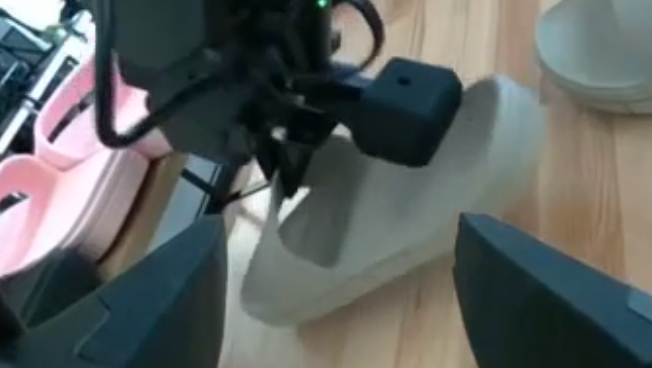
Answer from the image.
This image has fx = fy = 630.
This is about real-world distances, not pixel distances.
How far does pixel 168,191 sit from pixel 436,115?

0.163 m

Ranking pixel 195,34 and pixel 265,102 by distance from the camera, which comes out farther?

Farther: pixel 265,102

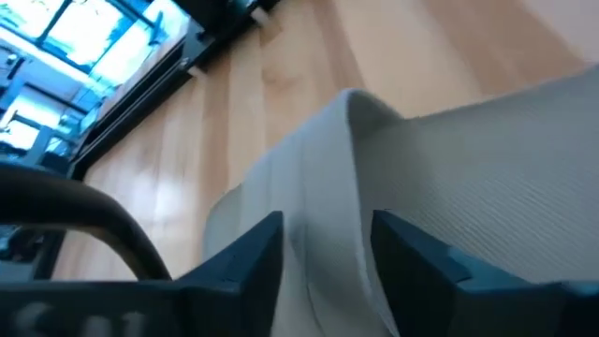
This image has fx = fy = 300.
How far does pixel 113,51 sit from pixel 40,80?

0.957 m

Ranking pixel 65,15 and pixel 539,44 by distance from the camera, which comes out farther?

Farther: pixel 65,15

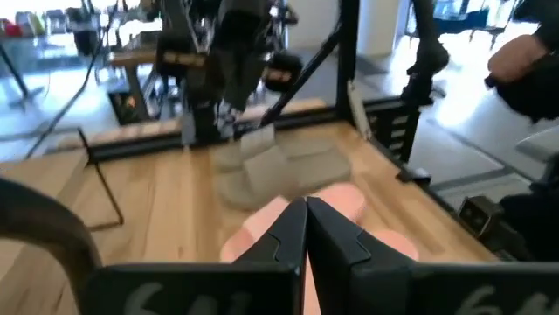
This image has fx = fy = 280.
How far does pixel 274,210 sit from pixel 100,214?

0.331 m

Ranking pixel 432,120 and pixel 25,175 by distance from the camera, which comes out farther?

Farther: pixel 432,120

